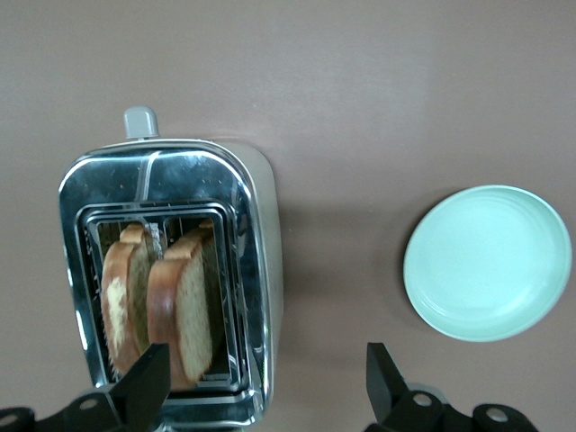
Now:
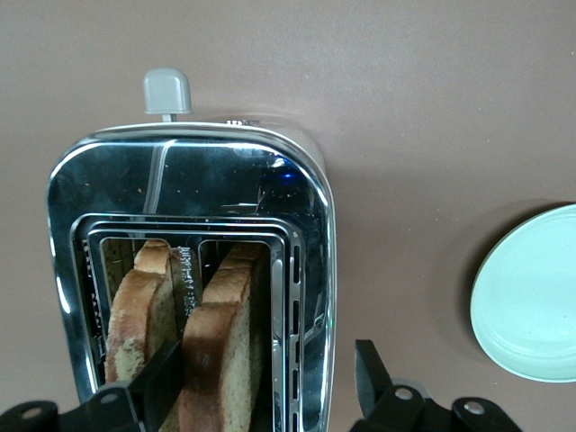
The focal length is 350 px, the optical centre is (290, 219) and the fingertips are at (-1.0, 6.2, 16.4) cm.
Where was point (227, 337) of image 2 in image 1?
[179, 278]
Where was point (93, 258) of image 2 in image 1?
[91, 238]
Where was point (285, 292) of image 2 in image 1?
[227, 253]
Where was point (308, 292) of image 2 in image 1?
[242, 251]
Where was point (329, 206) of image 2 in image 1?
[250, 189]
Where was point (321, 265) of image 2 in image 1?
[249, 230]
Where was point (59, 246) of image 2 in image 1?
[67, 230]
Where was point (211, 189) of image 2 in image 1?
[168, 182]
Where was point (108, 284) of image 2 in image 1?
[102, 256]
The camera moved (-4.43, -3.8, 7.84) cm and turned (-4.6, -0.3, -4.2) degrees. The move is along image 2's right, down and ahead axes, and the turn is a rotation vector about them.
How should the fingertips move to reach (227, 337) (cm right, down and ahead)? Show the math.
In image 1: (179, 278)
Lens distortion: small
With the camera's turn undone = (179, 278) rotated by (4.6, 0.3, 4.2) degrees = (179, 241)
Disparity in y = 241 - 337 = -96 px
Pixels from centre = 241 - 219 = 22 px
Depth = (focal length * move down - pixels from centre * move ahead) / disparity = (350 * (-3.8) - 22 * 7.84) / (-96) = (-1330 - 172.48) / (-96) = -1502.48 / (-96) = 15.7 cm
Right of the camera = (x - centre x) * depth / focal length = (227 - 290) * 15.7 / 350 = -2.8 cm
Down from the camera = (y - centre y) * depth / focal length = (337 - 219) * 15.7 / 350 = 5.3 cm
Offset = (right, down, depth) - fingertips = (-2.8, 5.3, 15.7) - (-1.0, 6.2, 16.4) = (-1.8, -0.9, -0.7) cm
If I closed now, would that point be between the fingertips? maybe
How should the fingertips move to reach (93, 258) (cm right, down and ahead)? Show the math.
In image 1: (91, 238)
Lens distortion: small
With the camera's turn undone = (91, 238) rotated by (4.6, 0.3, 4.2) degrees = (93, 195)
Disparity in y = 195 - 258 = -63 px
Pixels from centre = 195 - 219 = -24 px
Depth = (focal length * move down - pixels from centre * move ahead) / disparity = (350 * (-3.8) - (-24) * 7.84) / (-63) = (-1330 - (-188.16)) / (-63) = -1141.84 / (-63) = 18.1 cm
Right of the camera = (x - centre x) * depth / focal length = (93 - 290) * 18.1 / 350 = -10.2 cm
Down from the camera = (y - centre y) * depth / focal length = (258 - 219) * 18.1 / 350 = 2.0 cm
Offset = (right, down, depth) - fingertips = (-10.2, 2.0, 18.1) - (-1.0, 6.2, 16.4) = (-9.2, -4.2, 1.7) cm
If I closed now, would that point be between the fingertips? no
